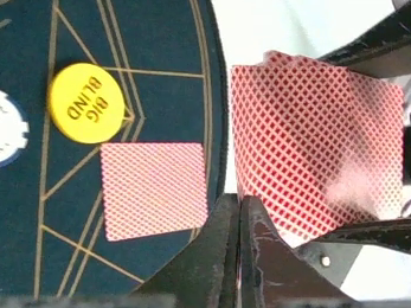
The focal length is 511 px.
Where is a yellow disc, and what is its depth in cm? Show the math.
Pixel: (86, 103)
Endpoints: (86, 63), (86, 143)
Span in pixels = 143 − 63 = 80 px
Actual span ≈ 5.1 cm
Distance = focal length × actual span / span in pixels = 511 × 5.1 / 80 = 32.6 cm
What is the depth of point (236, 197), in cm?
14.2
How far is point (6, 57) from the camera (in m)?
0.29
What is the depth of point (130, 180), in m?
0.34
